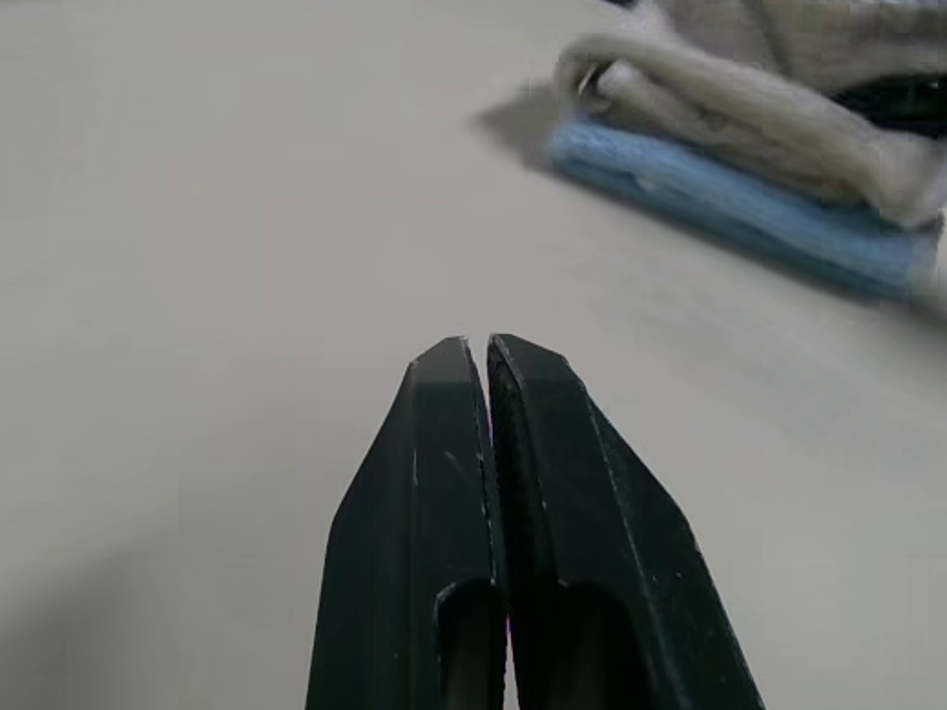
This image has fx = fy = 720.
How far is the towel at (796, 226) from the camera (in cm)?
28.9
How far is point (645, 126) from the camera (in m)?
0.312
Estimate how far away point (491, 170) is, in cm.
30.5
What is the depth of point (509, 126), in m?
0.346
